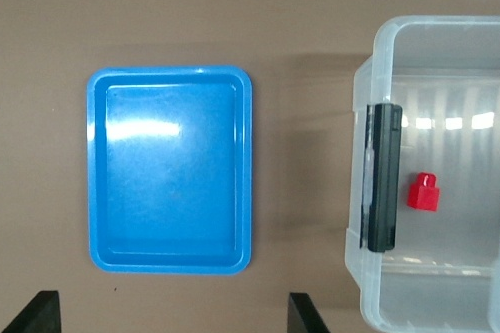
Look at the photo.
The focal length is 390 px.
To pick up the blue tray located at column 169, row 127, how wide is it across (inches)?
10.3 in
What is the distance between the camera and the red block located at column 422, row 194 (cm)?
58.3 cm
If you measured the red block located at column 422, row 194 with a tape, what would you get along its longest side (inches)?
2.2 in
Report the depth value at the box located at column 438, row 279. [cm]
60.6 cm
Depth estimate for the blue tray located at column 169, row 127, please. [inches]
25.3 in
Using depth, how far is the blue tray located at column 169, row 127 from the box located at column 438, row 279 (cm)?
49.2 cm
